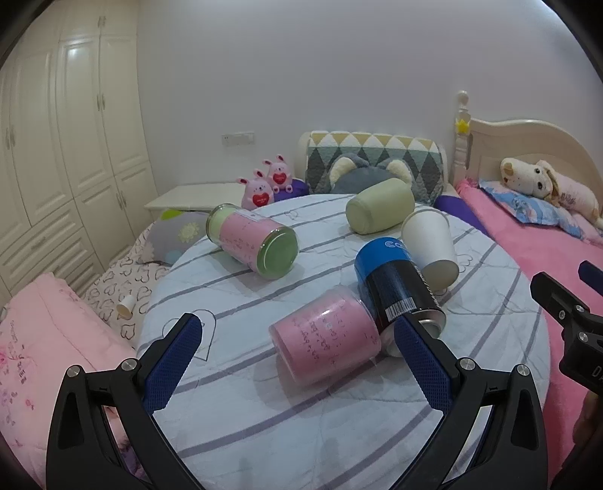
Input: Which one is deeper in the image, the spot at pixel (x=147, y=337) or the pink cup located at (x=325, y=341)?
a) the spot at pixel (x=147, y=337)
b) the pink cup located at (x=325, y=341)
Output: a
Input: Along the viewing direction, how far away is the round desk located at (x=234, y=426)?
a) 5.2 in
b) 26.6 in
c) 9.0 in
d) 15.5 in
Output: a
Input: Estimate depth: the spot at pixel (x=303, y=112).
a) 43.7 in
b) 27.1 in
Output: a
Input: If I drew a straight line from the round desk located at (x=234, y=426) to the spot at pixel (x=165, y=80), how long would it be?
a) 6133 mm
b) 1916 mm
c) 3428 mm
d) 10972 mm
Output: b
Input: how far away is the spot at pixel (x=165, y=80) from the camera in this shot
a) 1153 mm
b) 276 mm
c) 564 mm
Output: a
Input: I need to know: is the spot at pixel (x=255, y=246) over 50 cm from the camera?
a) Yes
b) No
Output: b
